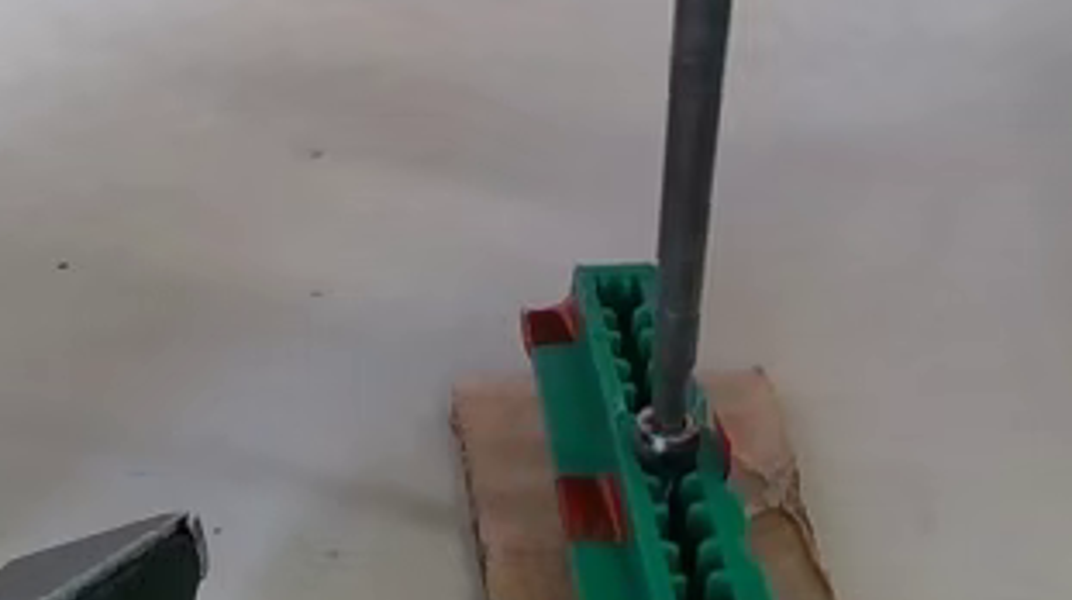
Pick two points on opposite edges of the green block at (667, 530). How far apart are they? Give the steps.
Actual size ≈ 1.4 cm
Edges: (573, 563), (739, 506)
Size in pixels = sqrt((739 - 573)^2 + (563 - 506)^2) = 176 px
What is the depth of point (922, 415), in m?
0.131
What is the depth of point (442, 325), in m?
0.141
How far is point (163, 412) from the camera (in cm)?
13.1
